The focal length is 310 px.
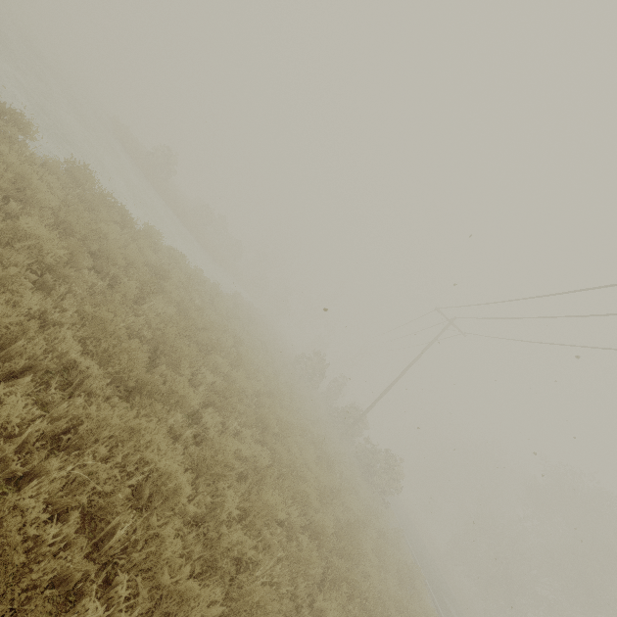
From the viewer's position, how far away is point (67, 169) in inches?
325

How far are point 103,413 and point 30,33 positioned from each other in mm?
28829

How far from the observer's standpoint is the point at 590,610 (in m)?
23.4

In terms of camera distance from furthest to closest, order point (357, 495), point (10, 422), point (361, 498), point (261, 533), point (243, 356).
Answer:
point (357, 495), point (361, 498), point (243, 356), point (261, 533), point (10, 422)

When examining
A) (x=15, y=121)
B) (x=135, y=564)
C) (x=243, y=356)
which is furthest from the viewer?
(x=243, y=356)

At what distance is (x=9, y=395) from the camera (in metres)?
2.91

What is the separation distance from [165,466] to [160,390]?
179 centimetres

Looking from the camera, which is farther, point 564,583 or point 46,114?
point 564,583

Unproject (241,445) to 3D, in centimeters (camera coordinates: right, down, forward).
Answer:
(-136, 276, 634)

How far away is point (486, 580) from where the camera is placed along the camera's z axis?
26.2 metres

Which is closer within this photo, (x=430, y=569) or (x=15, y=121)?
(x=15, y=121)

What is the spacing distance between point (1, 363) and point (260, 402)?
7566 mm

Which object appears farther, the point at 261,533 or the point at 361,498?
the point at 361,498

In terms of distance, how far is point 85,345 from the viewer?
4.44 m

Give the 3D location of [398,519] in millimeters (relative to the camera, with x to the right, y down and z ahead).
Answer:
(6375, 15016, 22341)

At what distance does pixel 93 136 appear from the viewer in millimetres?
16364

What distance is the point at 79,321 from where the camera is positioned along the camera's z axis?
14.4 feet

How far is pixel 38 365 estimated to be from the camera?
339 centimetres

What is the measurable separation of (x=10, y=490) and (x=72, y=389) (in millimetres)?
1476

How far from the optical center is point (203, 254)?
2489 cm

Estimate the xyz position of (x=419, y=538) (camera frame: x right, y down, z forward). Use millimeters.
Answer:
(9299, 19213, 26274)

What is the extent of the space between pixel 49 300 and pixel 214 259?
25951 mm
